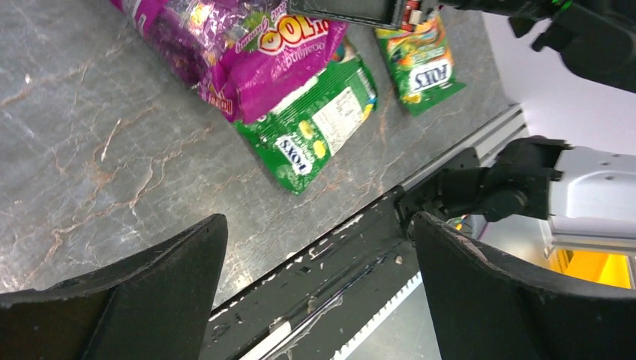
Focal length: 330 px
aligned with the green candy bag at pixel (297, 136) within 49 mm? No
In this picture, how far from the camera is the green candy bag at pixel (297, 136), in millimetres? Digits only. 306
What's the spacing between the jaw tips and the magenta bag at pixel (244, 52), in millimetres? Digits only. 149
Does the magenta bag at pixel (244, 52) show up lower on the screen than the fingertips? No
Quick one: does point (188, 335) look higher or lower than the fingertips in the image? Lower
